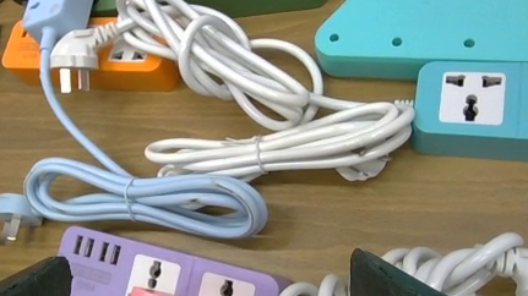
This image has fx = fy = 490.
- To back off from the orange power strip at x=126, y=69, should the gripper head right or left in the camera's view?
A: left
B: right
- B
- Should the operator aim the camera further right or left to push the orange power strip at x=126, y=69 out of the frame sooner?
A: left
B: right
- B
